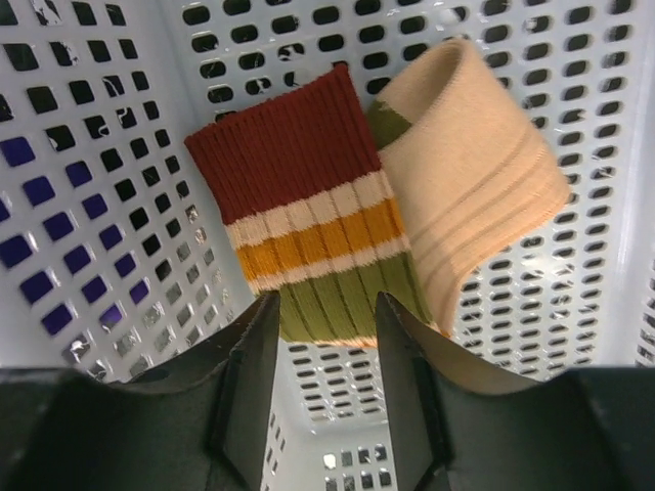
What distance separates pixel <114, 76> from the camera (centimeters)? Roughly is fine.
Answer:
I'd estimate 13 cm.
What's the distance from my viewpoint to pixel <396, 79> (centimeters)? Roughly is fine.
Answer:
Maybe 15 cm.
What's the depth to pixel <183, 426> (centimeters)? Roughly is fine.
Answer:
I'd estimate 6 cm.
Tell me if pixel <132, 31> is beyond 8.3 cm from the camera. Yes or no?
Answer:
Yes
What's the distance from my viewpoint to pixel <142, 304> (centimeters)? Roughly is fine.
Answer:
Roughly 13 cm.
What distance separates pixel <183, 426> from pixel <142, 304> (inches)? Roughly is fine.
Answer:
Somewhere around 4 in.
